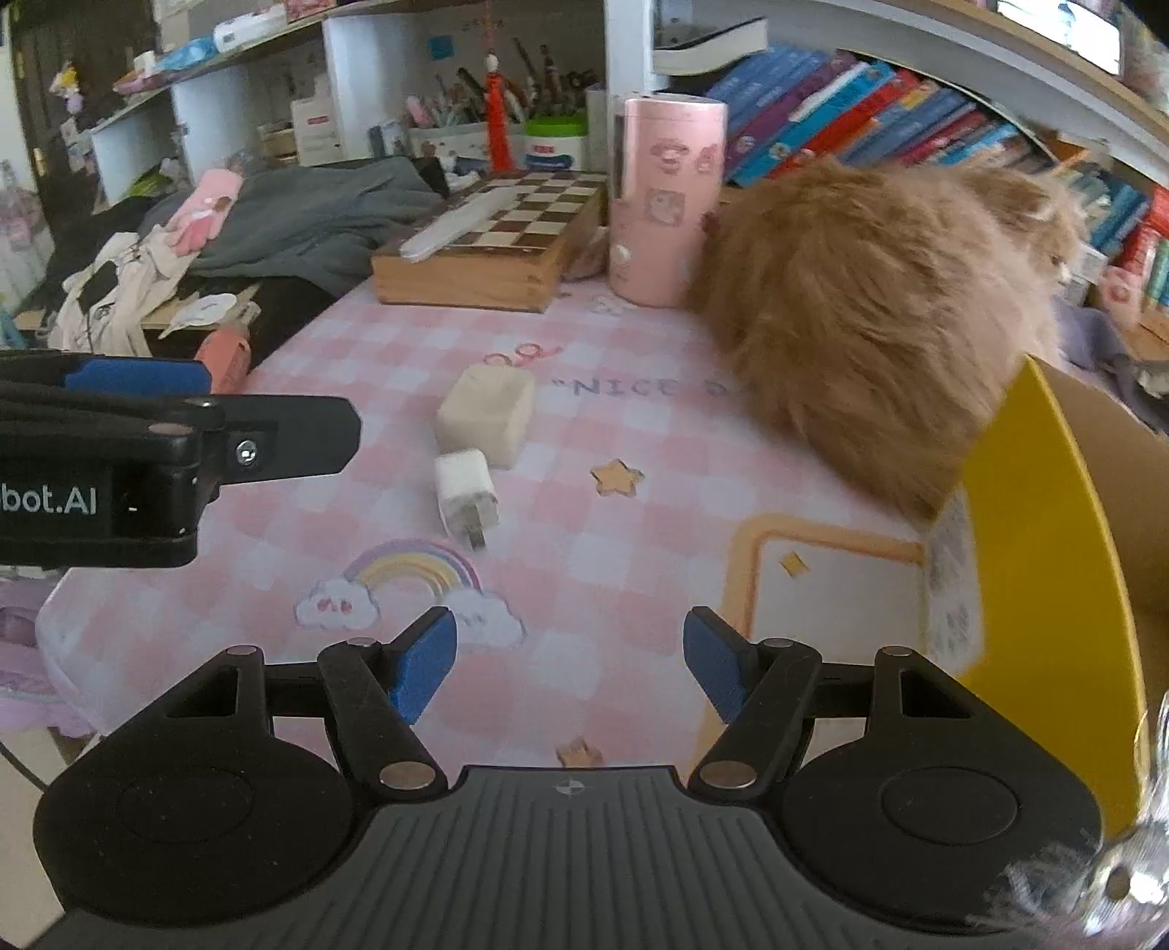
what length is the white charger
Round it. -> 5 centimeters
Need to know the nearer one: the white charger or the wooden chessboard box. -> The white charger
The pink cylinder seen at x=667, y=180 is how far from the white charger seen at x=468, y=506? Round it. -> 27 centimeters
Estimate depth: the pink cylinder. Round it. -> 34 centimeters
